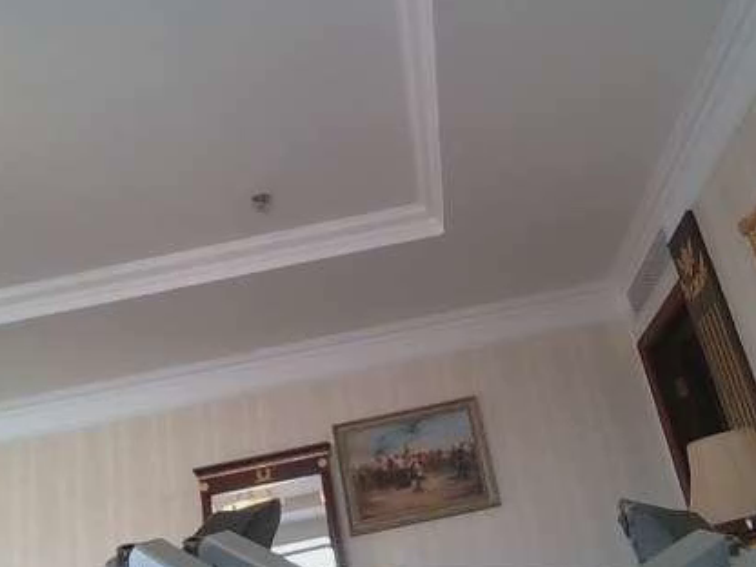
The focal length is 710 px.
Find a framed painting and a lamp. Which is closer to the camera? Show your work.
Framed painting: pixel (415, 464), depth ≈ 378.7 cm
Lamp: pixel (738, 482), depth ≈ 233.1 cm
Depths: 233.1 < 378.7
Closer to the camera: lamp
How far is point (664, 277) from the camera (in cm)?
333.3
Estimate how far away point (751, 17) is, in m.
2.146
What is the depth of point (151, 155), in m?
2.489
